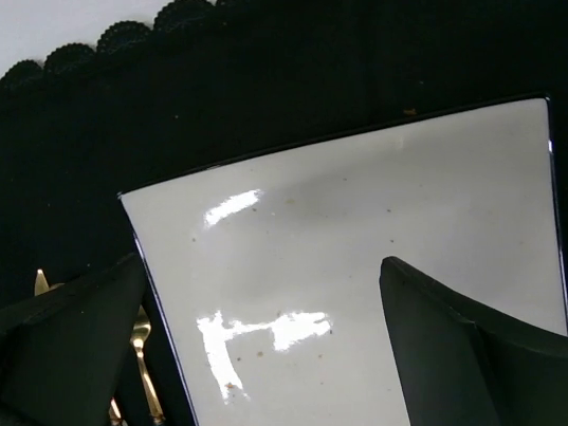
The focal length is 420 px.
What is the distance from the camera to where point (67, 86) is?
22.8cm

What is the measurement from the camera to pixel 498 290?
0.215 metres

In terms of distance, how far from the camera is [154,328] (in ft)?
0.829

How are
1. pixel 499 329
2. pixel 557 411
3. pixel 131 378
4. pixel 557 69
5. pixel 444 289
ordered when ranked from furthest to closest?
pixel 131 378 → pixel 557 69 → pixel 444 289 → pixel 499 329 → pixel 557 411

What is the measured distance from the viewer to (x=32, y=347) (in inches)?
3.26

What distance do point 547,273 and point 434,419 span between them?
0.484ft

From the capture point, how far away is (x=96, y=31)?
0.735 feet

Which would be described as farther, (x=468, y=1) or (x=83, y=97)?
(x=83, y=97)

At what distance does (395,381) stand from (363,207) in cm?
10.1

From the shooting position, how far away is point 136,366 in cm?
25.8

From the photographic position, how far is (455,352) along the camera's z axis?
0.087 meters

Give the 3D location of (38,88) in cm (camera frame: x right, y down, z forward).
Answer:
(-14.0, -7.1, 23.1)

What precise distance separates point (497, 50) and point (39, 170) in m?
0.254

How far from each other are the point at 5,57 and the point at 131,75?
0.079 metres

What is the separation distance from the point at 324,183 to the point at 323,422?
0.464ft

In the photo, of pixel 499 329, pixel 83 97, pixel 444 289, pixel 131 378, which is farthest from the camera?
pixel 131 378

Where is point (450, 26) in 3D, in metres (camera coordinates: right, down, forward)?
(0.080, -0.089, 0.199)

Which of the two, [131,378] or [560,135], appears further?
[131,378]

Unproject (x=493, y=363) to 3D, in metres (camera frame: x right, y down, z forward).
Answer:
(0.036, 0.026, 0.071)

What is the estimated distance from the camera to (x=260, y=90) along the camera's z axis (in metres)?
0.216

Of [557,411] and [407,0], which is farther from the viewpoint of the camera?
[407,0]

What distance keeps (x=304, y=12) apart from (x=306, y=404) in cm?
21.6

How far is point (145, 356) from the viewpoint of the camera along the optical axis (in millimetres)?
257
